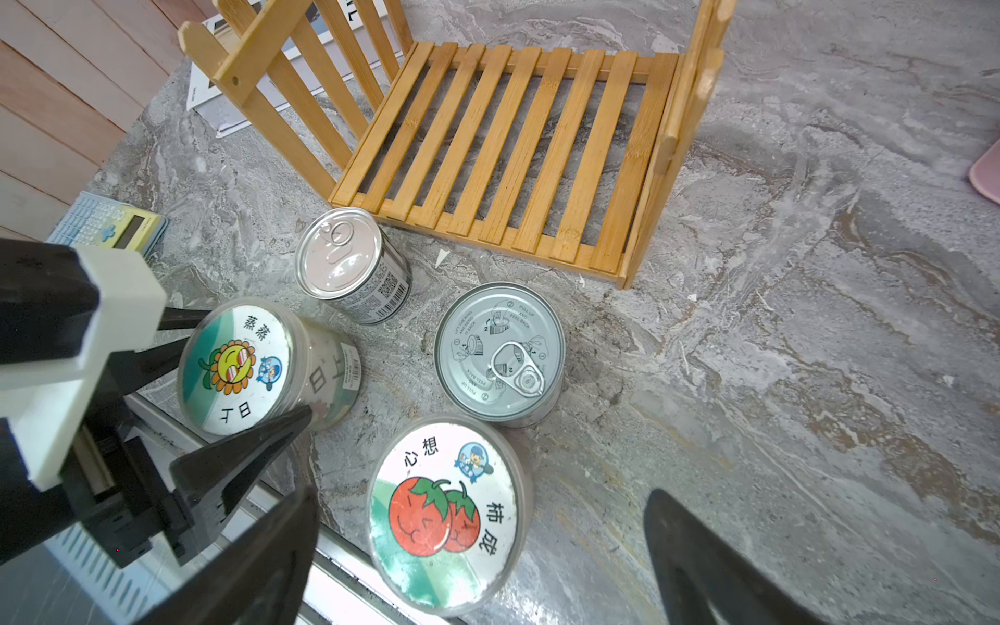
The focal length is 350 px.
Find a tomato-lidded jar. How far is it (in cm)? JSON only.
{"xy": [449, 491], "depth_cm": 17.3}
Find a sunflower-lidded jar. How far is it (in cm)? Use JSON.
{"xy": [262, 361], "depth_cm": 21.8}
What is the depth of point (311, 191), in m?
0.387
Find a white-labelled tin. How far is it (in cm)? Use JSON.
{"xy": [352, 270], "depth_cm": 26.7}
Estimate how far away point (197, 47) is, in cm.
22.1
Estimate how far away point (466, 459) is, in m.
0.177
